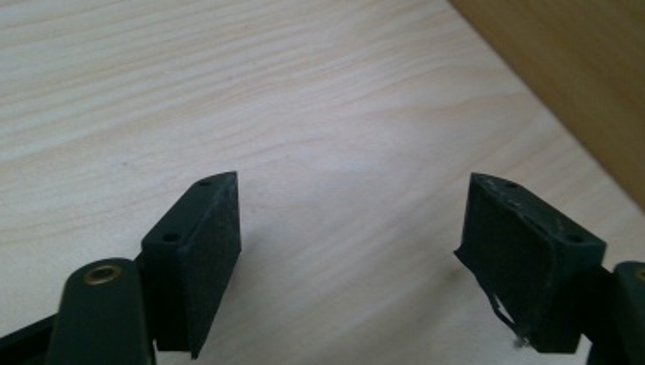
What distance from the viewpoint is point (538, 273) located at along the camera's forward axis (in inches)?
2.70

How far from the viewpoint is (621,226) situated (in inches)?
4.63

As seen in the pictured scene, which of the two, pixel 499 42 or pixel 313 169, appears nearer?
pixel 313 169

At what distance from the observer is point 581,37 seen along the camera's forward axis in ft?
0.381

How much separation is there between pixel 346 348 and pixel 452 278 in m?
0.036

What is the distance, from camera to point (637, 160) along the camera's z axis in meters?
0.115

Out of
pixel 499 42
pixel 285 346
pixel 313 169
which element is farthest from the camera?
pixel 499 42

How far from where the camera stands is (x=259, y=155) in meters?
0.124

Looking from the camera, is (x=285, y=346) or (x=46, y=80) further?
(x=46, y=80)

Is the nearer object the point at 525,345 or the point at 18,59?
the point at 525,345

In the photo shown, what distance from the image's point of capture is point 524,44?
0.444 ft

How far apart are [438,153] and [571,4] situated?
0.060 m

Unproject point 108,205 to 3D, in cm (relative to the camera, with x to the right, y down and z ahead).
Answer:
(-6.4, 0.7, 11.3)

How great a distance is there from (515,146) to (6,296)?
0.160m

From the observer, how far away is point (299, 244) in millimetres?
111

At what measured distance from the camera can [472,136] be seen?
13.1 cm

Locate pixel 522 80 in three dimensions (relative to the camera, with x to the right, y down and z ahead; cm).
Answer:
(7.6, -3.9, 14.2)

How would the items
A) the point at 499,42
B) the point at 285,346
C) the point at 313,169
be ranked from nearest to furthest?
the point at 285,346
the point at 313,169
the point at 499,42

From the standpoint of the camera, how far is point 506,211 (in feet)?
0.253

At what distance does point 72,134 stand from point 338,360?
0.360 feet

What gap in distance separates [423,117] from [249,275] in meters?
0.080

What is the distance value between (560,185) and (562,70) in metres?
0.039

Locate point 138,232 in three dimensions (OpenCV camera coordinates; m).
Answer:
(-0.054, 0.014, 0.110)
